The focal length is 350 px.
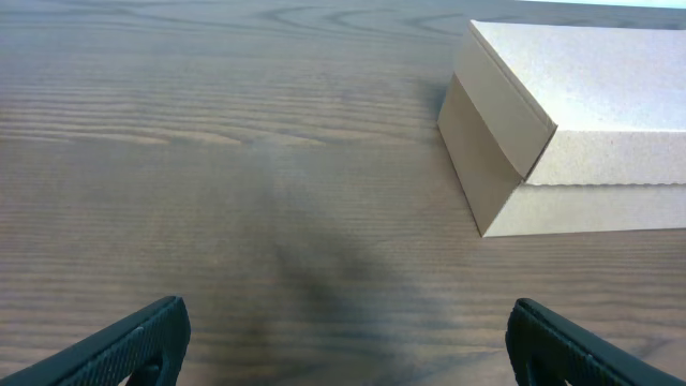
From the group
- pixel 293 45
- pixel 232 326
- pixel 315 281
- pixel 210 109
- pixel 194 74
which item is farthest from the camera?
pixel 293 45

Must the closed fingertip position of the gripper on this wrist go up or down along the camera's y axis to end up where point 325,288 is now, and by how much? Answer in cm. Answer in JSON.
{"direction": "down", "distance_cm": 2.8}

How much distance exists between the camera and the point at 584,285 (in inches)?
9.50

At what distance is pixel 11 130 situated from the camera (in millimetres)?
293

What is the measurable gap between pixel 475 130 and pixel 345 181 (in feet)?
0.35

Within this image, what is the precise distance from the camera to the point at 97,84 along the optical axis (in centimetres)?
34.3

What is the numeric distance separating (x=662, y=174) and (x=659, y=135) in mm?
41

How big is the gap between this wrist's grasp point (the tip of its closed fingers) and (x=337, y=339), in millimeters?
123

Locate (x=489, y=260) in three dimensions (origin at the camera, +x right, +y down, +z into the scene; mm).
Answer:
(103, 47, 249)

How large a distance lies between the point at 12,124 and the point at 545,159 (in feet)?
1.35

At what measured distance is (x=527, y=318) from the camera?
8.6 centimetres

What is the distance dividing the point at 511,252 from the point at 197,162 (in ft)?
0.84

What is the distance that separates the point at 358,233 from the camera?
10.03 inches

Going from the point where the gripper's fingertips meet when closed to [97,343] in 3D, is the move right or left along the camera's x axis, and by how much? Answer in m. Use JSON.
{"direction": "left", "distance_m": 0.047}

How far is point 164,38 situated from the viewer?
407 millimetres

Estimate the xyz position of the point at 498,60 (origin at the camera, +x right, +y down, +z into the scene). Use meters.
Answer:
(0.099, -0.086, 0.224)

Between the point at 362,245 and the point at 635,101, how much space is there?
0.615ft

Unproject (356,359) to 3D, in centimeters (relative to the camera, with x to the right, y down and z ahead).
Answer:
(0.6, 9.5, 20.0)

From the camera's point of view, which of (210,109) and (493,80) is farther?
(210,109)

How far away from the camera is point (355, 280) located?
0.758 feet

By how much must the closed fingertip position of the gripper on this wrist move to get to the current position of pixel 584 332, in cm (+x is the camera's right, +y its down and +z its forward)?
(5.1, -0.4, -2.3)

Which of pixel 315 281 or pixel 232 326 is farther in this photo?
pixel 315 281

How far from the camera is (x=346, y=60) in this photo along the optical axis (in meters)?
0.41

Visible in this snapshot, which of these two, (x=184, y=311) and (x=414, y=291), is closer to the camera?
(x=184, y=311)

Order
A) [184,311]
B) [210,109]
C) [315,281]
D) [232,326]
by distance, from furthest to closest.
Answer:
[210,109] > [315,281] > [232,326] > [184,311]

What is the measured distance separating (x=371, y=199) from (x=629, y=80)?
186 mm

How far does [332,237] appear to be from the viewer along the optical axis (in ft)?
0.82
